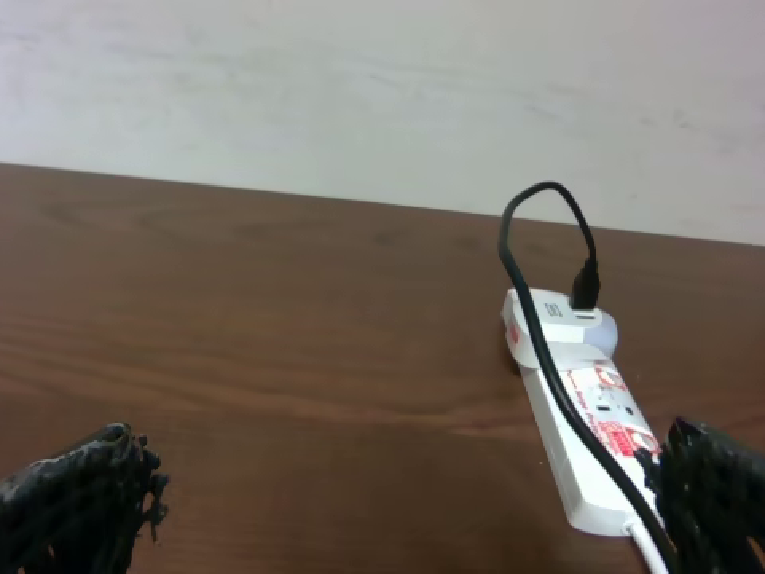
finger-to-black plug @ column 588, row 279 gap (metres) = 0.29
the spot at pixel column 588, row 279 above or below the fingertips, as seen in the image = above
